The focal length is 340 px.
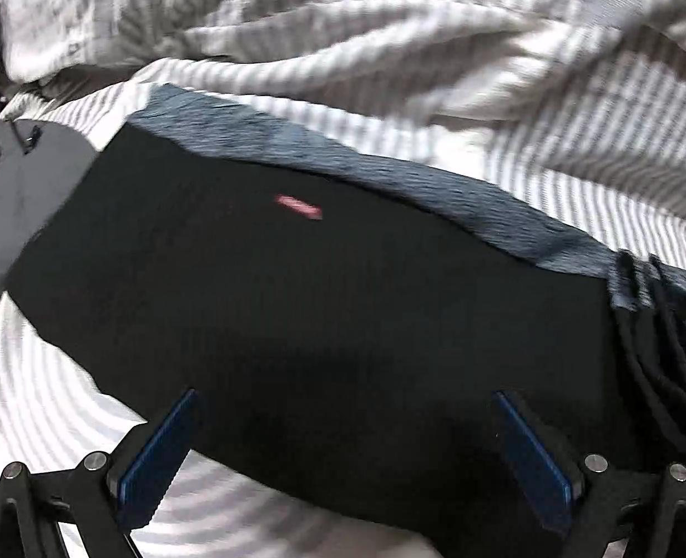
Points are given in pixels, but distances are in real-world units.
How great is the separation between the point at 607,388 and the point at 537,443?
128mm

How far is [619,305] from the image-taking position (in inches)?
6.47

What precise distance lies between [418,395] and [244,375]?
78mm

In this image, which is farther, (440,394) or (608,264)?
(608,264)

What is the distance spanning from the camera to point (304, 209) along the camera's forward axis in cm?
17.3

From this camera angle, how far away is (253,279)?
15.9 centimetres

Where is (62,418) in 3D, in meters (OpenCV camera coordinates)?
(-0.168, 0.082, 0.141)

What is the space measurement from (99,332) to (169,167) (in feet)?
0.335

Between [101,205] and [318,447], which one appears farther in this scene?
[101,205]

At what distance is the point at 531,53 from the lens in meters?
0.171

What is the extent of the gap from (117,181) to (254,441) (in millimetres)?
169

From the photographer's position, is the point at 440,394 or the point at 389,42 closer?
the point at 440,394

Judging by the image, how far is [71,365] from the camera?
0.508ft

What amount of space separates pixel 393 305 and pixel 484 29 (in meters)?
0.188

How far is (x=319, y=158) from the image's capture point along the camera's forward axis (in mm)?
180

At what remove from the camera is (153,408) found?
5.19 inches

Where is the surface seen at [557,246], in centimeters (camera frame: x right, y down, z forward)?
(13.4, -2.1, 18.4)

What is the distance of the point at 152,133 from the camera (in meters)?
0.183

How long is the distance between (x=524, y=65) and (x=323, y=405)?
24.5cm

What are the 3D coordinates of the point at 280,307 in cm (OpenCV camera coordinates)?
(-2.9, 1.3, 15.5)

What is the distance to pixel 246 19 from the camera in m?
0.193
